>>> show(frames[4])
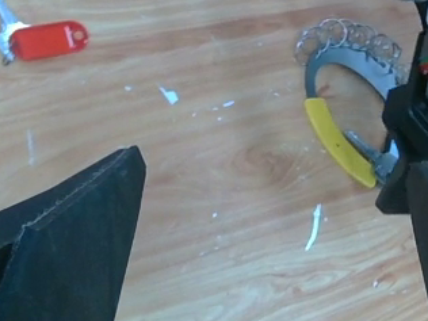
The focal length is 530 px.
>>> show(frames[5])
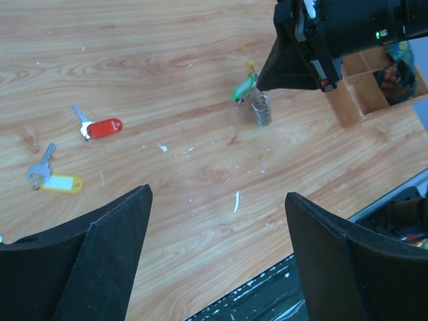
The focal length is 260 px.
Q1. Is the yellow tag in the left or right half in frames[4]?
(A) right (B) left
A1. A

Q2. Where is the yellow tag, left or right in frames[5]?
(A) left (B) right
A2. A

